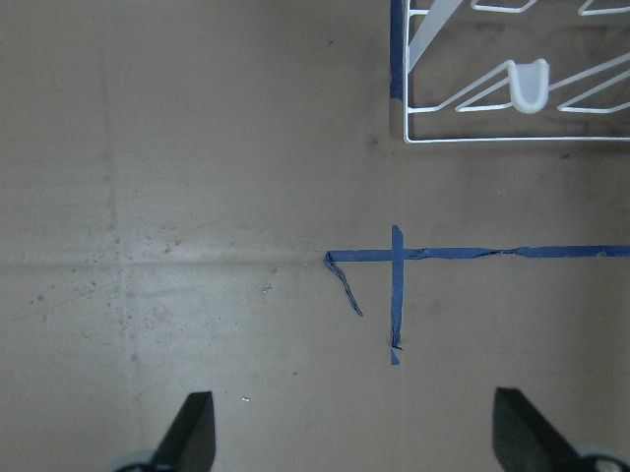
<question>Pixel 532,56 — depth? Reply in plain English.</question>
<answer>From where the picture was taken, pixel 532,56 is about 15.0 inches away.</answer>
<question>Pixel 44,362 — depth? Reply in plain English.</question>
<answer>From where the picture was taken, pixel 44,362 is about 16.8 inches away.</answer>
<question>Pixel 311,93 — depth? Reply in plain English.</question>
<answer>From where the picture was taken, pixel 311,93 is about 15.4 inches away.</answer>
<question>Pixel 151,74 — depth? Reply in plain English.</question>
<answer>From where the picture was taken, pixel 151,74 is about 15.5 inches away.</answer>
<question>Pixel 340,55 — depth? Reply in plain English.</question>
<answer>From where the picture was taken, pixel 340,55 is about 15.2 inches away.</answer>
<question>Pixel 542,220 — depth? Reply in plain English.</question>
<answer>From where the picture was taken, pixel 542,220 is about 15.7 inches away.</answer>
